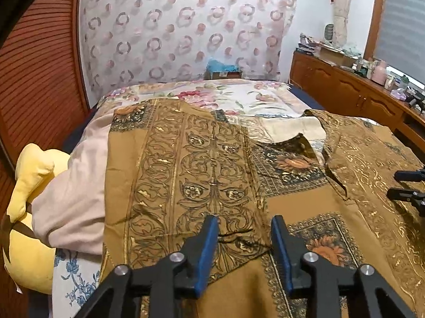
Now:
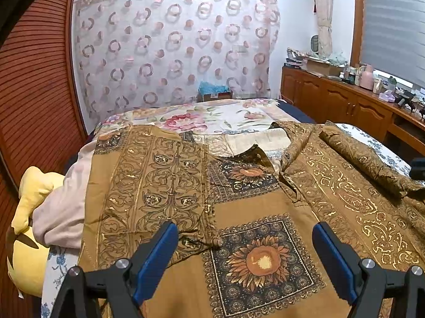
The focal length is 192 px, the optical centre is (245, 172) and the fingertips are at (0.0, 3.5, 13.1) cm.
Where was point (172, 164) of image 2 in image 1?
[210, 147]
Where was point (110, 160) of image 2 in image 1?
[134, 139]
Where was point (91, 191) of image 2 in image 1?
[112, 180]
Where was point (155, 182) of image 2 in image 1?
[193, 169]
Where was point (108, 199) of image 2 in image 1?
[136, 191]
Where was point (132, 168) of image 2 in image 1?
[163, 151]
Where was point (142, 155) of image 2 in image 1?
[174, 135]
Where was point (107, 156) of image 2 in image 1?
[129, 134]
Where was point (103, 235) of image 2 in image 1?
[133, 240]
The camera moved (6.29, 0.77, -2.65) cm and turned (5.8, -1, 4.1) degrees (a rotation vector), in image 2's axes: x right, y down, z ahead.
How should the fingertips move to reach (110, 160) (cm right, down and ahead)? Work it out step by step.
Same point in image 1: (134, 139)
Lens distortion: too large to triangulate
Depth by eye ≈ 21.4 cm
Right of the camera ≈ -18.3 cm
Down from the camera ≈ -1.6 cm
From the fingertips = (right, down, depth) - fingertips = (-18.3, -1.6, 21.4) - (0.0, 3.5, 13.1) = (-18.3, -5.1, 8.3) cm
Between the fingers? no
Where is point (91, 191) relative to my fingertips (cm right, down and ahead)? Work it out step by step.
Same point in image 1: (112, 180)
Lens distortion: too large to triangulate
Depth by eye ≈ 17.4 cm
Right of the camera ≈ -18.4 cm
Down from the camera ≈ 2.4 cm
From the fingertips = (right, down, depth) - fingertips = (-18.4, 2.4, 17.4) - (0.0, 3.5, 13.1) = (-18.4, -1.1, 4.3) cm
Between the fingers? no
